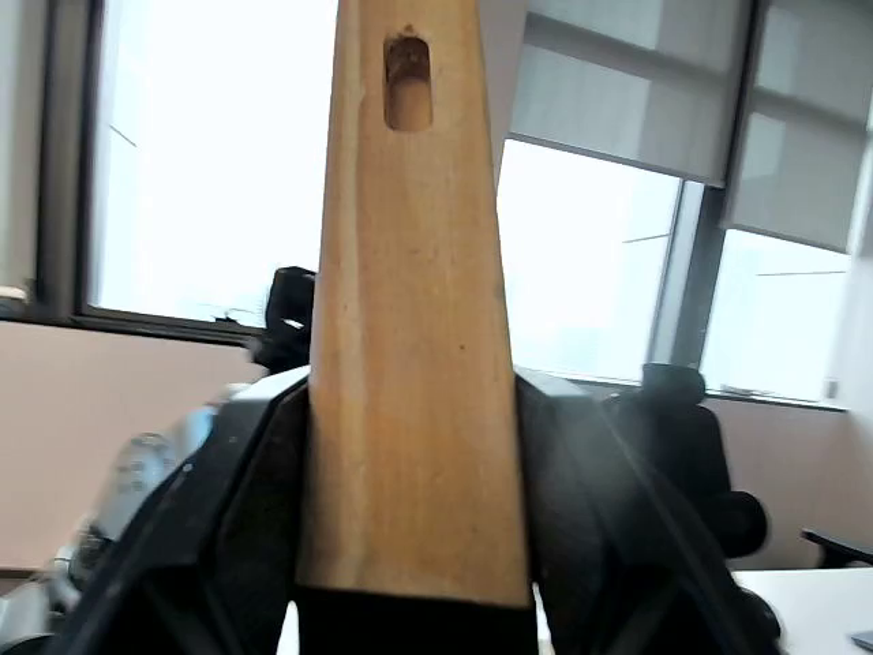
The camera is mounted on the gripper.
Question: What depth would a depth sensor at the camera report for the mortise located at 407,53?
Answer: It's about 106 millimetres away.

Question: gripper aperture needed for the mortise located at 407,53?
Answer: Roughly 11 millimetres.

